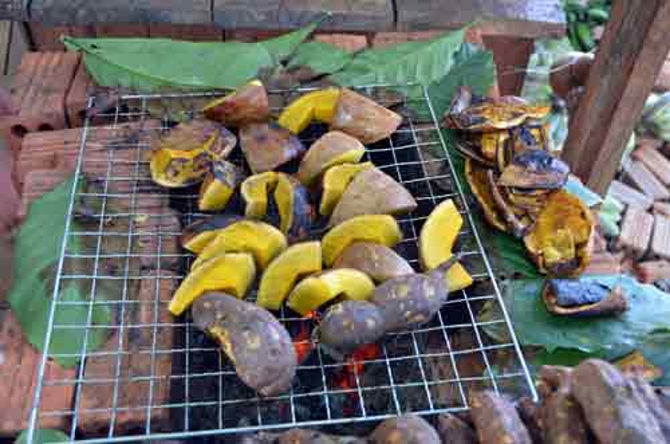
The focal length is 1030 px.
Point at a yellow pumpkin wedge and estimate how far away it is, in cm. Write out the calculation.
Position in the image: (245, 243)
Edge pixels: (193, 262), (284, 236)
Apparent size = √((284 - 193)² + (262 - 236)²) = 95 px
Real size ≈ 11.0 cm
Distance = focal length · real size / apparent size = 1030 · 11.0 / 95 = 119.3 cm
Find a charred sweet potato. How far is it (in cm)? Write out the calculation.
Position in the image: (249, 341)
Edge pixels: (204, 295), (290, 386)
Apparent size = √((290 - 204)² + (386 - 295)²) = 125 px
Real size ≈ 13.2 cm
Distance = focal length · real size / apparent size = 1030 · 13.2 / 125 = 108.8 cm
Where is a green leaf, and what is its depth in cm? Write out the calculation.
Position in the image: (402, 62)
Edge pixels: (330, 78), (460, 46)
Apparent size = √((460 - 330)² + (78 - 46)²) = 134 px
Real size ≈ 19.8 cm
Distance = focal length · real size / apparent size = 1030 · 19.8 / 134 = 152.2 cm
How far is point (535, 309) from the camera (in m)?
1.257
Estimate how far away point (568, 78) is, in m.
1.783
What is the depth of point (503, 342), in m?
1.191
